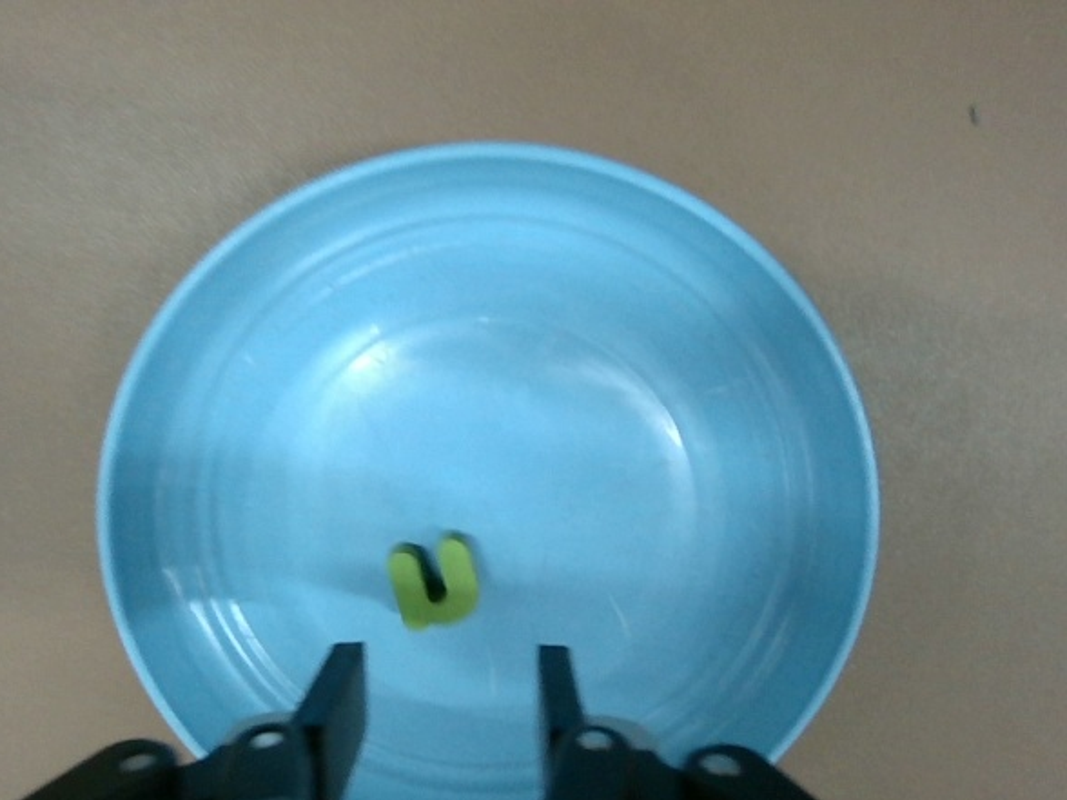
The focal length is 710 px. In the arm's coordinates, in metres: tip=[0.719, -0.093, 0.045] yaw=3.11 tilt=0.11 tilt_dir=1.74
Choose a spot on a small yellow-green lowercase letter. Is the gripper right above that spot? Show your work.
Small yellow-green lowercase letter: at (432, 581)
Spot straight below the gripper: (453, 627)
Gap right in the picture ≈ -0.005 m
Gap up in the picture ≈ 0.015 m
Picture right, in the arm's axes = (cos(yaw), sin(yaw)) = (cos(3.11), sin(3.11)) = (-1.000, 0.032)
Picture up, in the arm's axes = (-sin(yaw), cos(yaw)) = (-0.032, -1.000)
Move = gap right * picture right + gap up * picture up = -0.005 * (-1.000, 0.032) + 0.015 * (-0.032, -1.000) = (0.005, -0.015) m
Goal = tip + move = (0.719, -0.093) + (0.005, -0.015) = (0.724, -0.108) m
Distance to move = sqrt(0.005^2 + (-0.015)^2) = 0.016 m
Lined up (within 0.02 m)? 0.016 < 0.02, so yes
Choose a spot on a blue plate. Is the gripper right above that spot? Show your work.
Blue plate: at (487, 309)
Spot straight below the gripper: (453, 627)
Gap right in the picture ≈ 0.011 m
Gap up in the picture ≈ 0.091 m
Picture right, in the arm's axes = (cos(yaw), sin(yaw)) = (cos(3.11), sin(3.11)) = (-1.000, 0.032)
Picture up, in the arm's axes = (-sin(yaw), cos(yaw)) = (-0.032, -1.000)
Move = gap right * picture right + gap up * picture up = 0.011 * (-1.000, 0.032) + 0.091 * (-0.032, -1.000) = (-0.014, -0.091) m
Goal = tip + move = (0.719, -0.093) + (-0.014, -0.091) = (0.705, -0.184) m
Distance to move = sqrt((-0.014)^2 + (-0.091)^2) = 0.092 m
Lined up (within 0.02 m)? 0.092 >= 0.02, so no
